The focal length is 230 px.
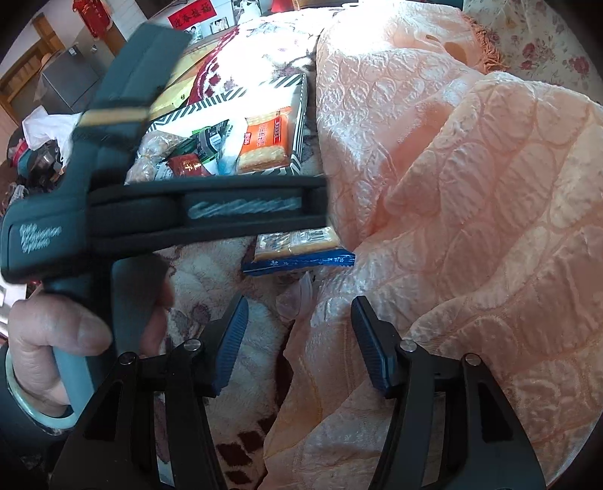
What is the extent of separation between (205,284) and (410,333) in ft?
0.62

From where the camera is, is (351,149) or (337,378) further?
(351,149)

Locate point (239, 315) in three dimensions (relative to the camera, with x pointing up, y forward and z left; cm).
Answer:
(-3.3, 10.5, 2.9)

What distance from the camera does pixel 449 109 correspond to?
0.12 meters

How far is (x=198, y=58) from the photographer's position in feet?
2.12

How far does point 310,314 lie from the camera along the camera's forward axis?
0.500ft

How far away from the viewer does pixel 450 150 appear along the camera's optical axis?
9.5 cm

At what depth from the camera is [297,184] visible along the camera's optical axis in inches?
3.40

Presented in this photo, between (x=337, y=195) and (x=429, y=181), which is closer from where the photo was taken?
(x=429, y=181)

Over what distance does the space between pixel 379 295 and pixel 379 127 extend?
156 millimetres

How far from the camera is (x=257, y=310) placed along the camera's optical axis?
20.1 cm

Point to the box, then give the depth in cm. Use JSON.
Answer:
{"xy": [300, 124], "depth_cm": 23.0}

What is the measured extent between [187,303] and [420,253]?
209 millimetres

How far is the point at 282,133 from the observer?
243 millimetres

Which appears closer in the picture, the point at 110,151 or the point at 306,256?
the point at 110,151

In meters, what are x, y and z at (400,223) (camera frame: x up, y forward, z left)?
(0.015, 0.142, -0.067)

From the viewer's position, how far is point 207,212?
2.63 inches

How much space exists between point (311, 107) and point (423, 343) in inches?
12.54
